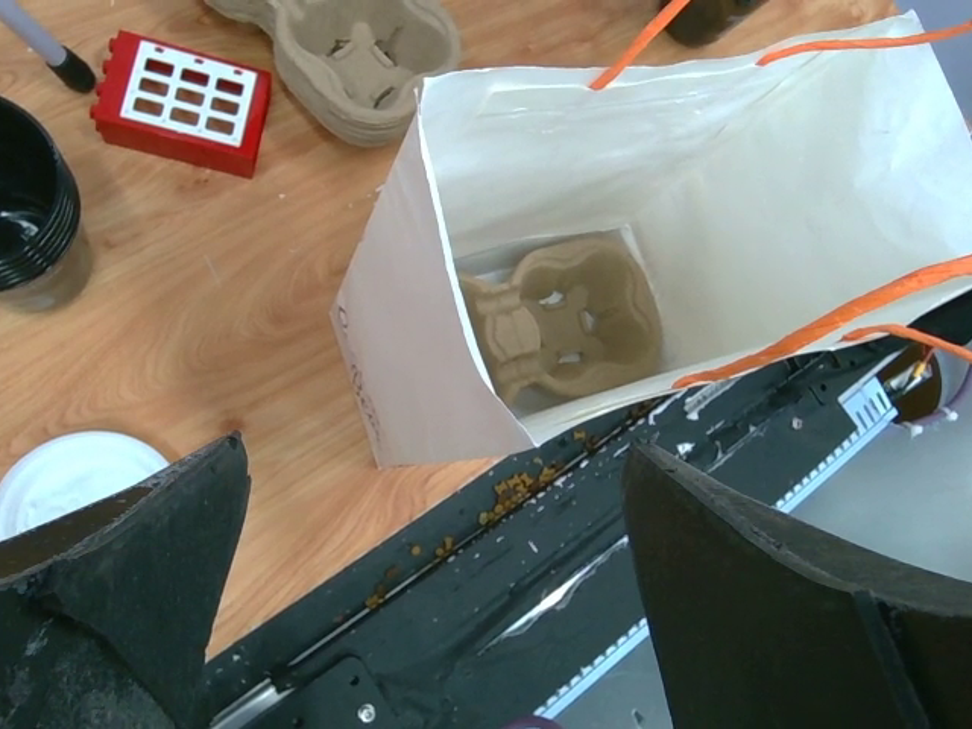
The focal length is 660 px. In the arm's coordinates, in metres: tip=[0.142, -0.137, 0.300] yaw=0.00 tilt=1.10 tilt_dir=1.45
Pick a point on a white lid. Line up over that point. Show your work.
White lid: pixel (94, 462)
Where the gripper would land: (324, 480)
Gap right in the picture ≈ -0.132 m
Gap up in the picture ≈ 0.006 m
Picture right, in the arm's axes = (cos(yaw), sin(yaw)) = (cos(0.00), sin(0.00)) = (1.000, 0.000)
Picture up, in the arm's axes = (-sin(yaw), cos(yaw)) = (0.000, 1.000)
Move = gap right × picture right + gap up × picture up = -0.132 × (1.000, 0.000) + 0.006 × (0.000, 1.000) = (-0.132, 0.006) m
New position = tip + move = (0.142, -0.137) + (-0.132, 0.006) = (0.010, -0.131) m
Distance to move = √((-0.132)² + 0.006²) = 0.132 m
Lined up before moving (within 0.02 m)? 0.132 ≥ 0.02, so no
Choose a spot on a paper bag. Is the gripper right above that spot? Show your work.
Paper bag: pixel (784, 181)
Where the gripper would land: (324, 480)
Gap right in the picture ≈ 0.201 m
Gap up in the picture ≈ 0.144 m
Picture right, in the arm's axes = (cos(yaw), sin(yaw)) = (cos(0.00), sin(0.00)) = (1.000, 0.000)
Picture up, in the arm's axes = (-sin(yaw), cos(yaw)) = (0.000, 1.000)
Move = gap right × picture right + gap up × picture up = 0.201 × (1.000, 0.000) + 0.144 × (0.000, 1.000) = (0.201, 0.144) m
New position = tip + move = (0.142, -0.137) + (0.201, 0.144) = (0.343, 0.007) m
Distance to move = √(0.201² + 0.144²) = 0.247 m
Lined up (within 0.02 m)? 0.247 ≥ 0.02, so no
